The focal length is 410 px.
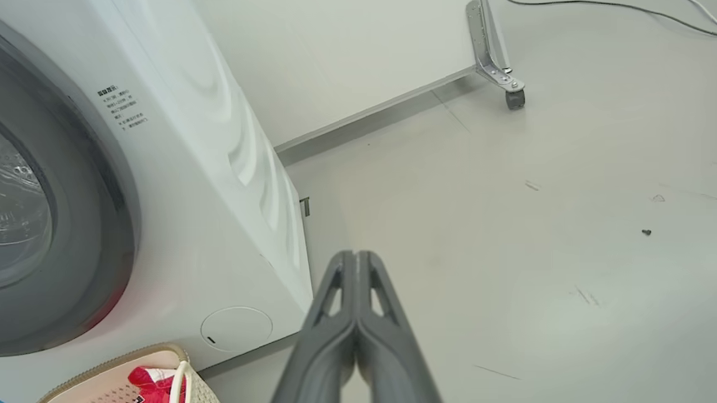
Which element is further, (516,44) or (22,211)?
(516,44)

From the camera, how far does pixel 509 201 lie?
2.395 ft

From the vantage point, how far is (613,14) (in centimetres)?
115.2

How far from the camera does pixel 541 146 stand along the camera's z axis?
2.701 feet

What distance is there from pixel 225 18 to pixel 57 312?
66.7cm

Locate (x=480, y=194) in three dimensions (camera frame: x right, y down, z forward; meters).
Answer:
(0.220, -0.012, 0.772)

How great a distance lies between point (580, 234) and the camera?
2.037ft

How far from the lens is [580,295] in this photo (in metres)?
0.541

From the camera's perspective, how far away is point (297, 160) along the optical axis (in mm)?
1159

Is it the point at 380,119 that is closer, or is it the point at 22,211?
the point at 22,211

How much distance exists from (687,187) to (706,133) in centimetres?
14.3

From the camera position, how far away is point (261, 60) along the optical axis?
37.09 inches

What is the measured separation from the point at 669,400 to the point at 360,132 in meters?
0.890

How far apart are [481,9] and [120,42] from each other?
0.867 metres

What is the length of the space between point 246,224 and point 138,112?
0.575 ft

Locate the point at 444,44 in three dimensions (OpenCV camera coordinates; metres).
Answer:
(0.202, -0.377, 1.026)

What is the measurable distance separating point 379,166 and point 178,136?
23.79 inches

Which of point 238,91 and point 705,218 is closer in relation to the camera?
point 705,218

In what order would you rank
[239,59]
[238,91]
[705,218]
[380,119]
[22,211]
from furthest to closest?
1. [380,119]
2. [239,59]
3. [238,91]
4. [705,218]
5. [22,211]

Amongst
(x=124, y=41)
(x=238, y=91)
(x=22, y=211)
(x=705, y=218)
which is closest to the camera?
(x=124, y=41)

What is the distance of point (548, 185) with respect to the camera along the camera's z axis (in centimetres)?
72.7

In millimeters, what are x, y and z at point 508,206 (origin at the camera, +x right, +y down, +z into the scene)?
(253, 10, 719)

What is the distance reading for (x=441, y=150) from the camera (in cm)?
93.7
